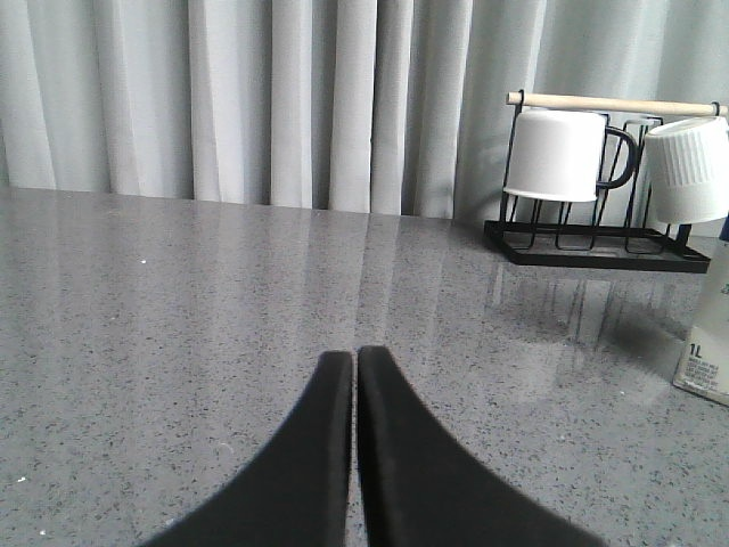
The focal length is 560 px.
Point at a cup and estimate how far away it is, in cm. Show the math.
Pixel: (555, 160)
Edges: (568, 200), (573, 111)
Size in pixels = sqrt((573 - 568)**2 + (200 - 111)**2) = 89 px
True size ~ 8.7 cm
Distance = focal length * true size / size in pixels = 560 * 8.7 / 89 = 54.7 cm
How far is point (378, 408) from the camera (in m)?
0.090
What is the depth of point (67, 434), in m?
0.296
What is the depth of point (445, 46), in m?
0.733
